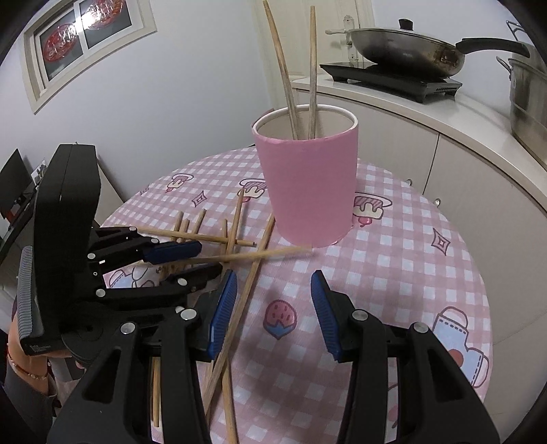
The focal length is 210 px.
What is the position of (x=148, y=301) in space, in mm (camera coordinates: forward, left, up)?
(107, 76, -48)

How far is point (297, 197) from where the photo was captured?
154mm

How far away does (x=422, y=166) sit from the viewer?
28.9 cm

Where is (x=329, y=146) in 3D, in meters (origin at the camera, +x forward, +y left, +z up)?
(0.120, -0.035, 0.046)

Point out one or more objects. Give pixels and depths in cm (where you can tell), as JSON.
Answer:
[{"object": "hob", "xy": [398, 79], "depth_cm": 27.0}, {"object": "pink cup", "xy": [307, 184], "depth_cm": 14.2}, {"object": "white counter", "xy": [444, 113]}, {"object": "table", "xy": [427, 273], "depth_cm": 14.7}]

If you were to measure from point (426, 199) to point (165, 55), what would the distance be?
155.6 cm

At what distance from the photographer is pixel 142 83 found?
961 mm

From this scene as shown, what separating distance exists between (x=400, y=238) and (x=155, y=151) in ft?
5.164

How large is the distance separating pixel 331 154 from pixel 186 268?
0.570 ft

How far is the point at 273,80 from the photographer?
4.247ft

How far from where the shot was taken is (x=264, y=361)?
13.2 centimetres

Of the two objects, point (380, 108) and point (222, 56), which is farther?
point (222, 56)

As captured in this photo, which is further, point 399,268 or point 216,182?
point 216,182

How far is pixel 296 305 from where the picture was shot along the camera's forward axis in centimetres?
15.9

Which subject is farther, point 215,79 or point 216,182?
point 215,79

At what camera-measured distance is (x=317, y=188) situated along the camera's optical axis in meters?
0.143

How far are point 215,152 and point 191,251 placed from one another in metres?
1.537

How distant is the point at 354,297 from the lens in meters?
0.153
